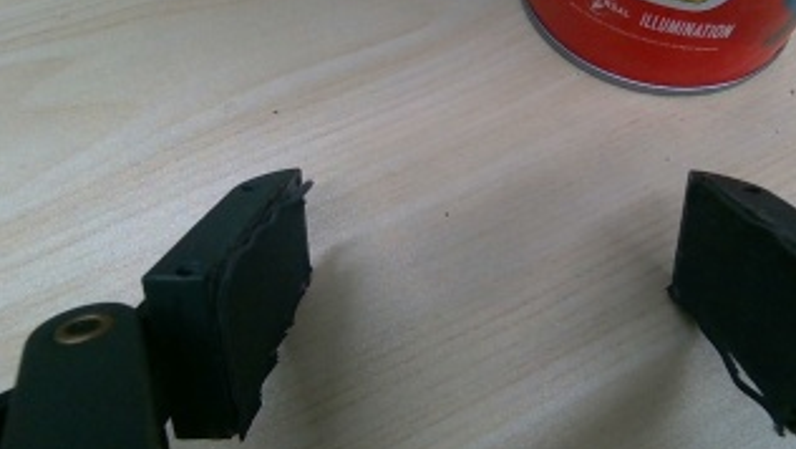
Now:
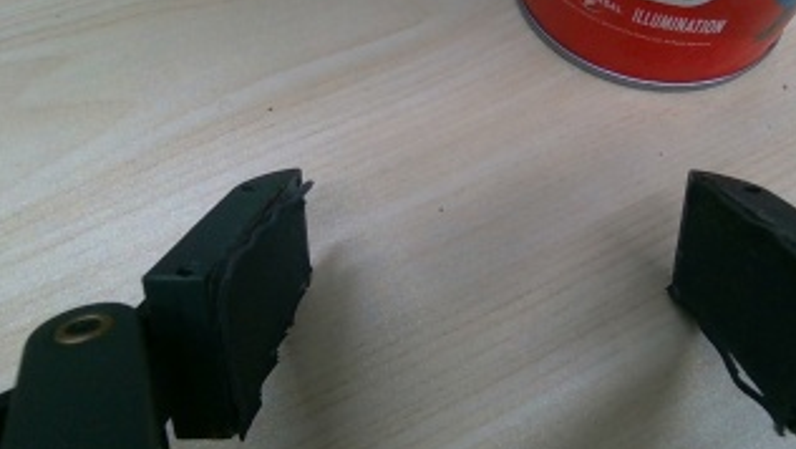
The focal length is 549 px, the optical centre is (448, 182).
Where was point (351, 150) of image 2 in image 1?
[356, 153]
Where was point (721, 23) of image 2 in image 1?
[729, 29]
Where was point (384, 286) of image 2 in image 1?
[389, 290]
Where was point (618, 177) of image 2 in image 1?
[625, 182]
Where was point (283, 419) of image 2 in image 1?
[288, 425]
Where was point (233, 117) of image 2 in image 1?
[238, 119]
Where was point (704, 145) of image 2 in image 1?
[710, 150]
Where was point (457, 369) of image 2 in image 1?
[463, 375]
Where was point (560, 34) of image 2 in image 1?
[567, 37]
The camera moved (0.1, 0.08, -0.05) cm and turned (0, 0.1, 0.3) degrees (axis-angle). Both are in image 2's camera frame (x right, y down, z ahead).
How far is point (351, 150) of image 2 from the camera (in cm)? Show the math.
Match in image 1: (356, 153)
Lens distortion: small
Without the rotation = (356, 153) rotated by (0, -0.1, -0.3) degrees = (355, 153)
Shift in x = 355 - 351 = 4 px, too small to triangulate
Estimated depth ≈ 11.8 cm
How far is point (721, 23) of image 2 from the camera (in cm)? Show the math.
Match in image 1: (729, 29)
Lens distortion: small
Without the rotation = (729, 29) rotated by (0, -0.1, -0.3) degrees = (727, 28)
Shift in x = 727 - 721 = 6 px, too small to triangulate
Estimated depth ≈ 10.9 cm
